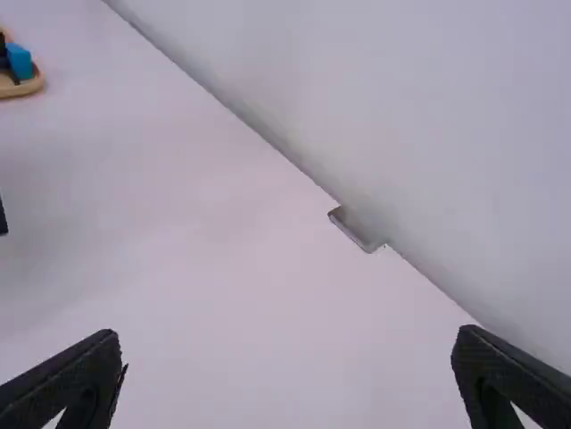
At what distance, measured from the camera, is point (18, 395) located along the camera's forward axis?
0.06 meters

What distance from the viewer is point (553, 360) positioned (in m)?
0.31

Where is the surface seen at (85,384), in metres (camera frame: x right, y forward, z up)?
(-0.046, 0.078, -0.038)

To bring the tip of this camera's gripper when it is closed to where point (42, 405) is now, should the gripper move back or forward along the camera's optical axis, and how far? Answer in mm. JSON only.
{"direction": "back", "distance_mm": 29}

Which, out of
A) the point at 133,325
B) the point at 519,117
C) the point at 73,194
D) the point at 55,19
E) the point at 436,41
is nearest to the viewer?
the point at 133,325

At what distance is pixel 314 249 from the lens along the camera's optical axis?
1.143 ft

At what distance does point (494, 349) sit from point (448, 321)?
27.8cm

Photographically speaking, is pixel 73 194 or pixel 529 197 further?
pixel 73 194

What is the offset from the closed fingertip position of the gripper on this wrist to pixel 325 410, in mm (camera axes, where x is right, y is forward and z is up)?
(26, 150, -100)

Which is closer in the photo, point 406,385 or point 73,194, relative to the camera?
point 406,385

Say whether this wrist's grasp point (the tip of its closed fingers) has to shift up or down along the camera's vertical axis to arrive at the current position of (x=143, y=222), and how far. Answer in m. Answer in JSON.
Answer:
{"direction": "up", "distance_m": 0.031}

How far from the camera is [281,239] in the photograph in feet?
1.14

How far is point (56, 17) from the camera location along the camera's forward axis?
57.4 centimetres

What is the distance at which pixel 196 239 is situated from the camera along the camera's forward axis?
32.3 cm

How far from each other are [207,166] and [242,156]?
0.158 feet

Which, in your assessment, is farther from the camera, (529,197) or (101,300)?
(529,197)

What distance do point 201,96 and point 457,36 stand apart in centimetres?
34.2

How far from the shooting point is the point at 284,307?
29.4cm

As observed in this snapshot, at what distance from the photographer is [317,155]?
43.8 centimetres

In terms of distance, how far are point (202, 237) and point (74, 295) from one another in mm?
112

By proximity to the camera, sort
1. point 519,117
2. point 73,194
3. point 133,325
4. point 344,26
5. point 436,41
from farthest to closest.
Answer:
point 344,26, point 73,194, point 436,41, point 519,117, point 133,325

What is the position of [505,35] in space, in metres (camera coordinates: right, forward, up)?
(0.167, 0.264, 0.140)

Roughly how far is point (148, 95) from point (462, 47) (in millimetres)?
383

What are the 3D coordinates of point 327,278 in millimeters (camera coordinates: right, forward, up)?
(38, 327, -56)

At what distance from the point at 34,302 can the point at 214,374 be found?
5.55 inches

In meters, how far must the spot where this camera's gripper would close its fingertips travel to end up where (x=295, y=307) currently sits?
0.21

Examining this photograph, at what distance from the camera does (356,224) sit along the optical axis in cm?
40.1
